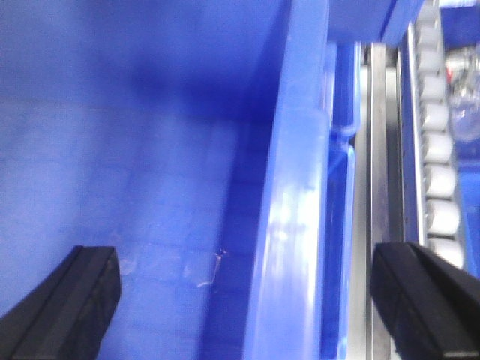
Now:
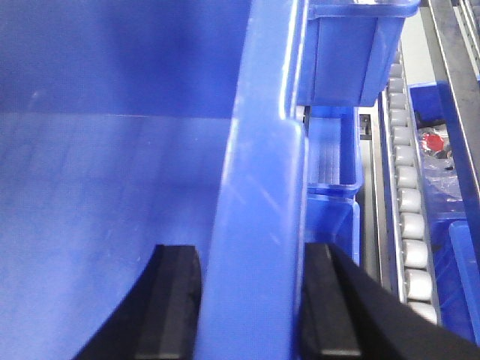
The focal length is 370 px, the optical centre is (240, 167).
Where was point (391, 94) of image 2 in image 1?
[425, 13]
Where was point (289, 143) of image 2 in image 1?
moved
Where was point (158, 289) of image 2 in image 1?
on the gripper
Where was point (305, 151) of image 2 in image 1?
moved
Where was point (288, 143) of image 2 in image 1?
moved
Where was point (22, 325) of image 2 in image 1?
out of view
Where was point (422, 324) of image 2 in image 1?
on the gripper
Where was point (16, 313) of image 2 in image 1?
out of view
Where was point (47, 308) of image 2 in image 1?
out of view
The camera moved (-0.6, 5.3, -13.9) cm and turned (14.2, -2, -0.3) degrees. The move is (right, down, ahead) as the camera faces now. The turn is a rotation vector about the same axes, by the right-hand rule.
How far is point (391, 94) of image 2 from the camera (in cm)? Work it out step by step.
Match in image 1: (425, 13)
Lens distortion: small
Corrected for the turn = (425, 13) rotated by (-14.2, 2, 0.3) degrees = (429, 112)
Parallax in x = 429 - 391 = 38 px
Pixels from centre = 429 - 240 = 189 px
Depth = (focal length * move right - pixels from centre * move ahead) / parallax = (370 * (-0.6) - 189 * (-13.9)) / 38 = (-222 - (-2627.1)) / 38 = 2405.1 / 38 = 63.3 cm
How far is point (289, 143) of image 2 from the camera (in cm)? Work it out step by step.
Match in image 1: it moved, so can't triangulate
Estimated depth: about 10.6 cm
